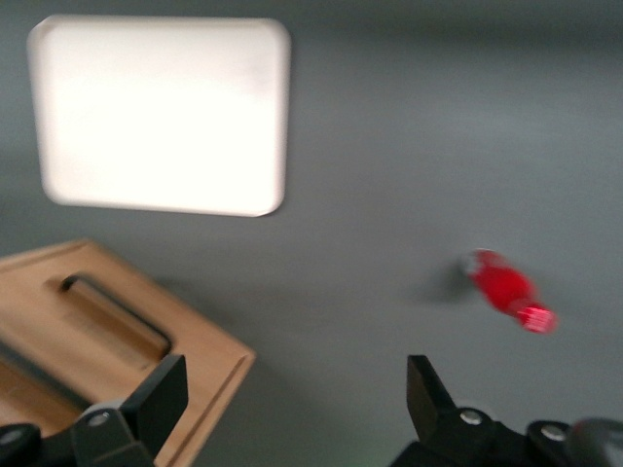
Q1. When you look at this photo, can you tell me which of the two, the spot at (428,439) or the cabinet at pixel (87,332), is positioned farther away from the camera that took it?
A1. the cabinet at pixel (87,332)

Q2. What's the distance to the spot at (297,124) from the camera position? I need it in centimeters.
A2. ~53.4 centimeters

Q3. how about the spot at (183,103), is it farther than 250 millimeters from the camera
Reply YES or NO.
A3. YES

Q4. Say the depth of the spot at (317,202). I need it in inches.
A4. ~21.8 inches

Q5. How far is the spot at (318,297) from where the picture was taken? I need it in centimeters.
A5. ~58.1 centimeters

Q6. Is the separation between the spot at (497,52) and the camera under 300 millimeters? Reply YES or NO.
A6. NO

